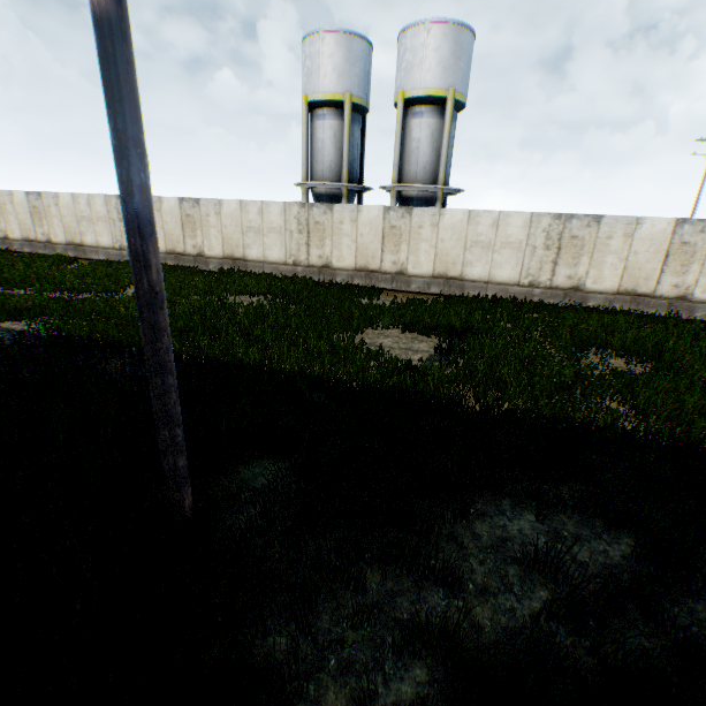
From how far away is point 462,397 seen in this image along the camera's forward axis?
22.2ft

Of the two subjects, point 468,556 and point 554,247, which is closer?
point 468,556

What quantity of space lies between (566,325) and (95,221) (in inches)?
973

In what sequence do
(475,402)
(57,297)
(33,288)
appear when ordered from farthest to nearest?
(33,288), (57,297), (475,402)

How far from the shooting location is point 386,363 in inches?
324

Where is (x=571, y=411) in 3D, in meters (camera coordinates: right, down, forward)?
(3.70, 0.99, 6.17)

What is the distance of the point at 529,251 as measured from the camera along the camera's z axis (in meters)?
15.2

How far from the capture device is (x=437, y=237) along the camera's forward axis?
52.8ft

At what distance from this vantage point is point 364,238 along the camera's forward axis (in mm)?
17075

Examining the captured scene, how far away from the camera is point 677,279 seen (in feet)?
45.6

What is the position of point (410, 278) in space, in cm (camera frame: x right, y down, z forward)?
(266, -347, 1695)

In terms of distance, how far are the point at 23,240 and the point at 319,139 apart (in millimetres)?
19778

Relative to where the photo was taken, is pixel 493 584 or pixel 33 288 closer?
pixel 493 584

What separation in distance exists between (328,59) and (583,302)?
18.5 m

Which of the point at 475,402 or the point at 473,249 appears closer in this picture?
the point at 475,402

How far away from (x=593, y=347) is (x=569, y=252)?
19.2 ft

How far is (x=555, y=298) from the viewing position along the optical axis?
15373mm

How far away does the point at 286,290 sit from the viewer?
1499 cm

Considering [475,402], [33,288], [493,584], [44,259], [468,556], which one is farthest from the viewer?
[44,259]

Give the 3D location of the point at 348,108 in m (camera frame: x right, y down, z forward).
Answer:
(-0.26, -13.94, 21.03)

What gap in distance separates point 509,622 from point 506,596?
0.25 metres

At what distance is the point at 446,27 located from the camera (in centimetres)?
1835

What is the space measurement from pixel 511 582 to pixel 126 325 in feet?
35.5
